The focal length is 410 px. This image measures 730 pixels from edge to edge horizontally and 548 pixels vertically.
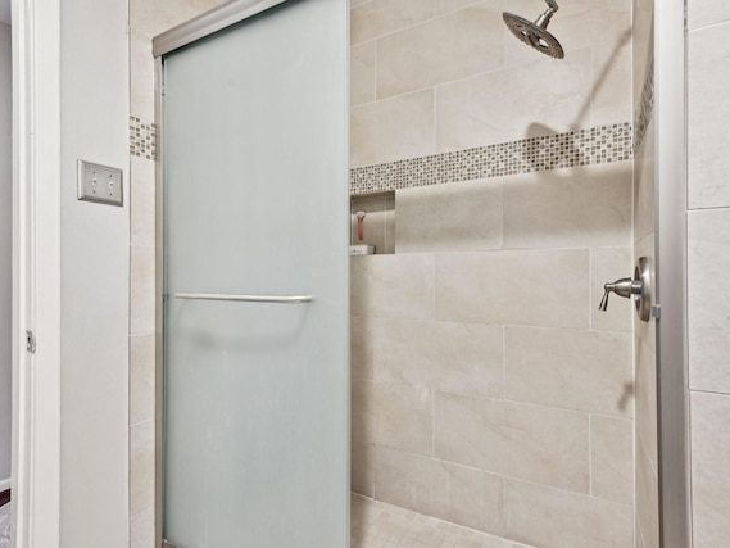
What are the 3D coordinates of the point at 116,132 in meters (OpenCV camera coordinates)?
(-0.68, -0.39, 1.16)

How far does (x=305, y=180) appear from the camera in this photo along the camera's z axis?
101cm

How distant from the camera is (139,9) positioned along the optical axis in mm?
1212

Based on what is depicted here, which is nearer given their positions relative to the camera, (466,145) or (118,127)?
(118,127)

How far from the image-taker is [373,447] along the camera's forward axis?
5.54ft

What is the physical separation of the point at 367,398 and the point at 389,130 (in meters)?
1.11

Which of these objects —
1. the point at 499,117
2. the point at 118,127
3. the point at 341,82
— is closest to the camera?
the point at 341,82

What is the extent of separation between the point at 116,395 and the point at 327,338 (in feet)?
2.14

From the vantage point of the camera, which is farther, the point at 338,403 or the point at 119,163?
the point at 119,163

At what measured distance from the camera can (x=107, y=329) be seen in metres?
1.14

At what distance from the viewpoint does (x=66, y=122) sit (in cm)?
106

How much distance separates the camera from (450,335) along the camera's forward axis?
149cm

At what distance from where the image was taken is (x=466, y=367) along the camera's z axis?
146 centimetres

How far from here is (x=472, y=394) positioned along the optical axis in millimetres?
1445

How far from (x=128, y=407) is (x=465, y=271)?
114 centimetres

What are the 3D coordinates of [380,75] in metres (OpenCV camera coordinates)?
(0.07, -0.83, 1.69)

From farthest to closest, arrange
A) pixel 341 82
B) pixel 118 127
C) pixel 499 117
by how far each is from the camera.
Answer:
pixel 499 117, pixel 118 127, pixel 341 82

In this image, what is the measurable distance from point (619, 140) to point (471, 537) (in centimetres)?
140

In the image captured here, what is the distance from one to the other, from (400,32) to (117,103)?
108cm

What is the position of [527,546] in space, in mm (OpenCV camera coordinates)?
(548, 911, 1341)

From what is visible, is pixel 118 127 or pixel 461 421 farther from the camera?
pixel 461 421

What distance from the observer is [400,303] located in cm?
160

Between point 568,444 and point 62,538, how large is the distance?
143 cm
